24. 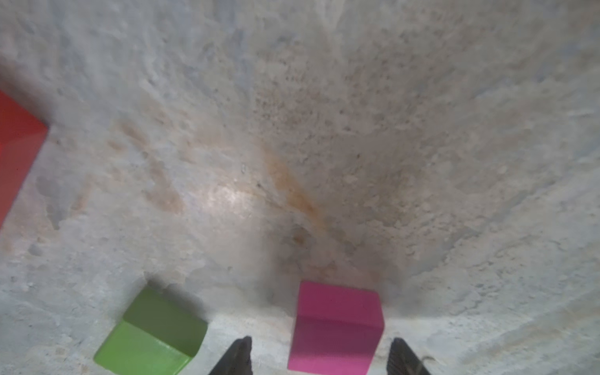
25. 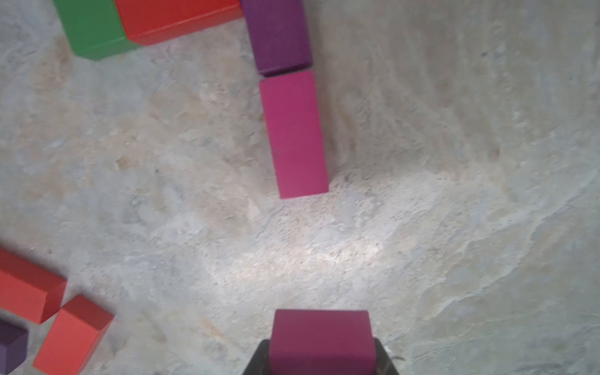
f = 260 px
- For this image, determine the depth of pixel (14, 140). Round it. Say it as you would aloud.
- Eighteen centimetres.
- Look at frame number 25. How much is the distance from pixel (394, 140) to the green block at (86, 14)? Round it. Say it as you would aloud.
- Seventeen centimetres.
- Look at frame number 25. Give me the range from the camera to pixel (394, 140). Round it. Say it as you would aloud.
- Fifteen centimetres.
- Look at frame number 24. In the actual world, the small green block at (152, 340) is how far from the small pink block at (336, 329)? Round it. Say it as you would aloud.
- Seven centimetres.
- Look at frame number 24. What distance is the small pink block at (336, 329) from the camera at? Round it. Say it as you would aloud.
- Nine centimetres.
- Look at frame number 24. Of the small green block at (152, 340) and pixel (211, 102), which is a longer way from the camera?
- The small green block at (152, 340).
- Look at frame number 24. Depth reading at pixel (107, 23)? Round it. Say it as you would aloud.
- Seven centimetres.
